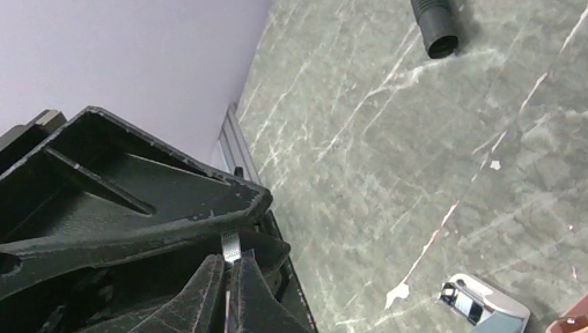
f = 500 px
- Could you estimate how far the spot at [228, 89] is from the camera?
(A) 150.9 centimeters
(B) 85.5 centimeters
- (B)
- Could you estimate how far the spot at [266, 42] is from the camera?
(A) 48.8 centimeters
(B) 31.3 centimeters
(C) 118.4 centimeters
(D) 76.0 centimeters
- (D)
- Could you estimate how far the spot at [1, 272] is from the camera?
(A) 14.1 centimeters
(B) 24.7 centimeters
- (A)
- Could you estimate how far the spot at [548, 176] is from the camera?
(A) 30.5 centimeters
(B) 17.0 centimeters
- (A)
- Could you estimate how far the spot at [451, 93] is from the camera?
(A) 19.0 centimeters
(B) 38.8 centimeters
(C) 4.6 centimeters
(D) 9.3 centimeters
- (B)
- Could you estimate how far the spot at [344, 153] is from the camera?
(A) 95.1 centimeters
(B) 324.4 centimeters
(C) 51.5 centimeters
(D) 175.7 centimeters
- (C)
